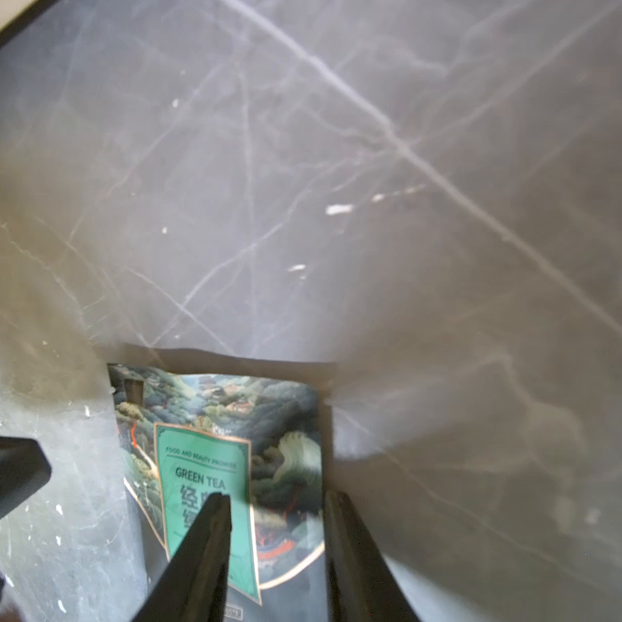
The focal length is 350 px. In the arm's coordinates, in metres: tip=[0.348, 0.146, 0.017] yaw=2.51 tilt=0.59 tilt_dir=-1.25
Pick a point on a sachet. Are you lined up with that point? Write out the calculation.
Sachet: pixel (211, 458)
Where the gripper would land: (290, 490)
Gap right in the image ~ -0.029 m
Gap up in the image ~ 0.001 m
Image right, in the arm's axes = (cos(yaw), sin(yaw)) = (cos(2.51), sin(2.51)) = (-0.807, 0.590)
Image up, in the arm's axes = (-sin(yaw), cos(yaw)) = (-0.590, -0.807)
Move = gap right * image right + gap up * image up = -0.029 * (-0.807, 0.590) + 0.001 * (-0.590, -0.807) = (0.023, -0.018) m
New position = tip + move = (0.348, 0.146) + (0.023, -0.018) = (0.371, 0.128) m
Length of the move = sqrt(0.023**2 + (-0.018)**2) = 0.029 m
Lined up (within 0.02 m)? 0.029 >= 0.02, so no
